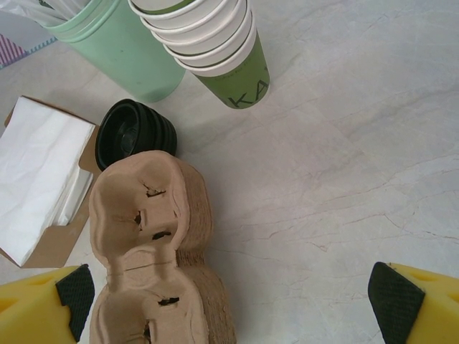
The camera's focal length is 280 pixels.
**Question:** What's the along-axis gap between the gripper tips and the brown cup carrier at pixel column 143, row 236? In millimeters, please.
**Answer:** 163 millimeters.

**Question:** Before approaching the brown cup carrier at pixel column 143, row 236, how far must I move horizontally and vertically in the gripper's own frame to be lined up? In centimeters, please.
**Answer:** Left: 8.7 centimeters / down: 11.5 centimeters.

